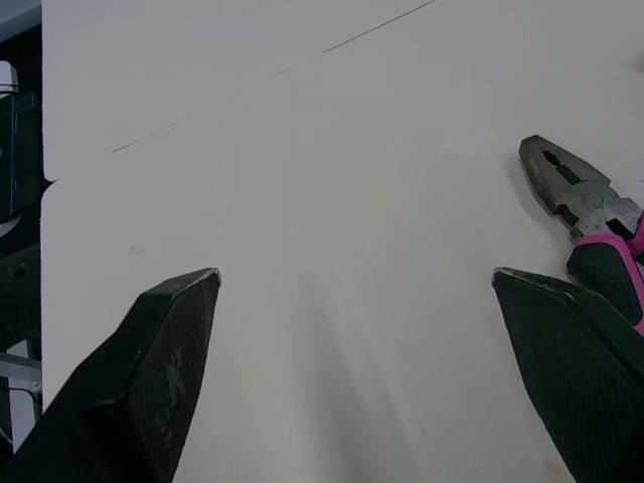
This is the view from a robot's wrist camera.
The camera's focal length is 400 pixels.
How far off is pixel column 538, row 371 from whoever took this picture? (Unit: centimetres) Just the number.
8

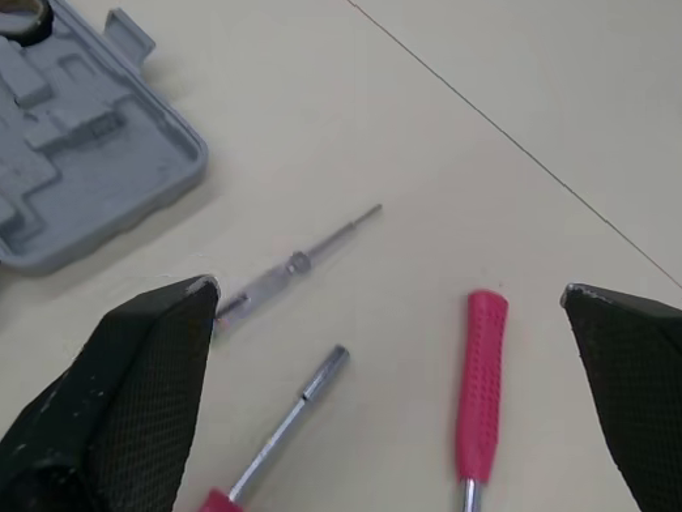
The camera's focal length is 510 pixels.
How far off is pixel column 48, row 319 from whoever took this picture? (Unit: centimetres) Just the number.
25

